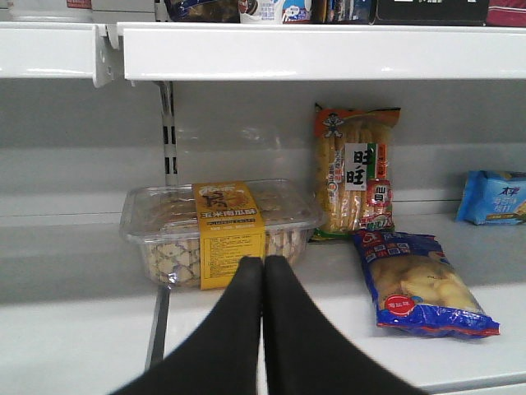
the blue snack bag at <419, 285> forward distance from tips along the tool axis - 28 cm.
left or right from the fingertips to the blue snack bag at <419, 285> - Right.
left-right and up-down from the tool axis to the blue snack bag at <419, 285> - 17 cm to the right, 19 cm down.
